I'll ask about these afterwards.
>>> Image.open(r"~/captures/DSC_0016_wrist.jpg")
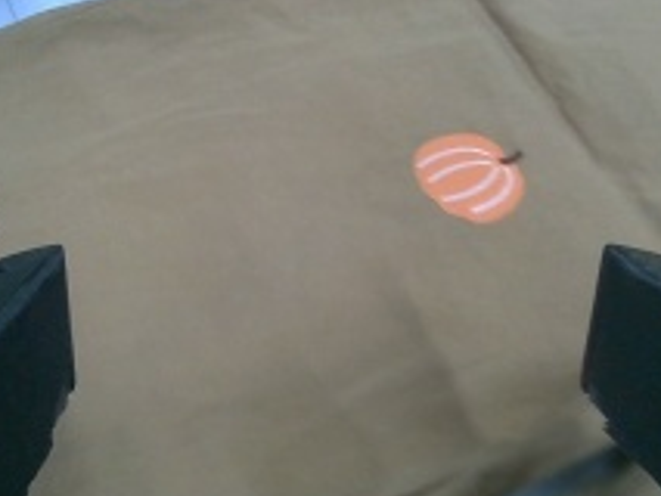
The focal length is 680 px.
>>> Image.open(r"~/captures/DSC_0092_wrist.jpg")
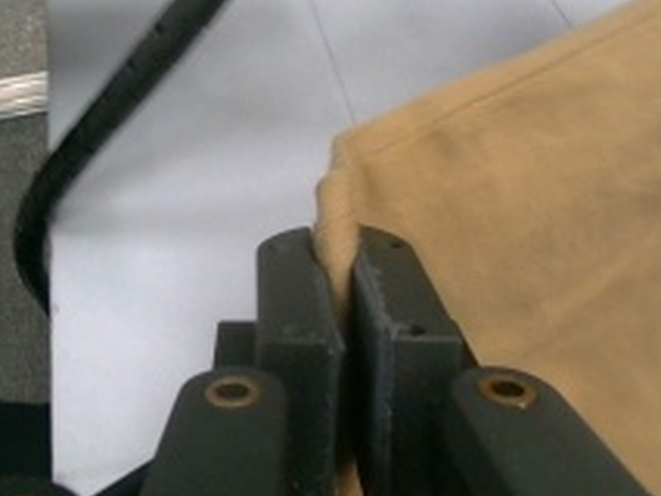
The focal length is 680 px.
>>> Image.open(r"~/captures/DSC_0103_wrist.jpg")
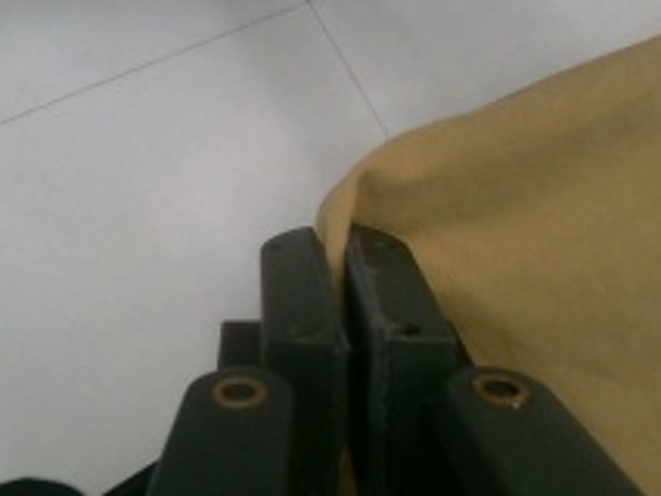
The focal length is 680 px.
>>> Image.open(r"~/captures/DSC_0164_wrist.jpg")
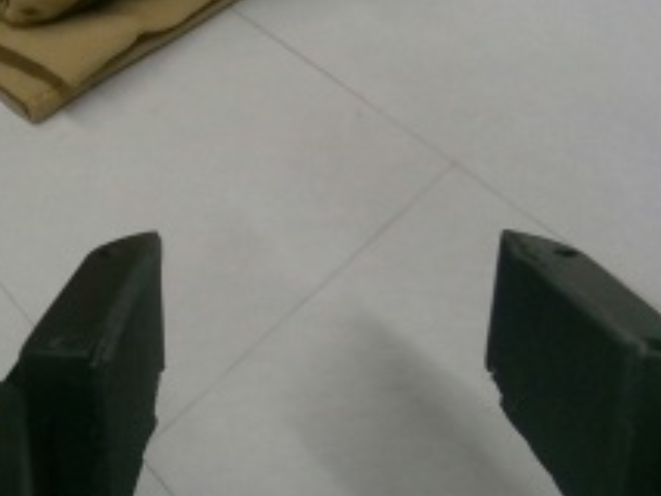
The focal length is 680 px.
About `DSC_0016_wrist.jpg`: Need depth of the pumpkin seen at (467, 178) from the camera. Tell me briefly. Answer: That's 171 millimeters.
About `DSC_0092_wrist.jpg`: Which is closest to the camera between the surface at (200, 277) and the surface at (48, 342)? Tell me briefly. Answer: It's the surface at (200, 277).
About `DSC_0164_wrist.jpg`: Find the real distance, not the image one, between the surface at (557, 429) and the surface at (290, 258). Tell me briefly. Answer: Around 76 millimeters.
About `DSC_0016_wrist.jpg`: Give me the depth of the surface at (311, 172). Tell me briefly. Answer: Its depth is about 173 millimeters.
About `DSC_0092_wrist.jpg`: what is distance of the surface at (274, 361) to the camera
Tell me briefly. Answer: I'd say 77 millimeters.
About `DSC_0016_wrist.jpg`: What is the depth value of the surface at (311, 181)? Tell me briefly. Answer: The depth is 171 millimeters.
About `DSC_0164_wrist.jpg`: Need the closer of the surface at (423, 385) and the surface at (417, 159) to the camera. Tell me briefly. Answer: The surface at (423, 385) is closest.
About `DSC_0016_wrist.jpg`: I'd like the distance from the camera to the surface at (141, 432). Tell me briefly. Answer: About 139 millimeters from the camera.
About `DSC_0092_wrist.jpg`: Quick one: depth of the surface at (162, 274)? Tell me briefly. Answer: The depth is 202 millimeters.
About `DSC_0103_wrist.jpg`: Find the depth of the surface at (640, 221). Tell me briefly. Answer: Somewhere near 115 millimeters.
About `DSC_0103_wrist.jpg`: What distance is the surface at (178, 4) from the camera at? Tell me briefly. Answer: Close to 169 millimeters.
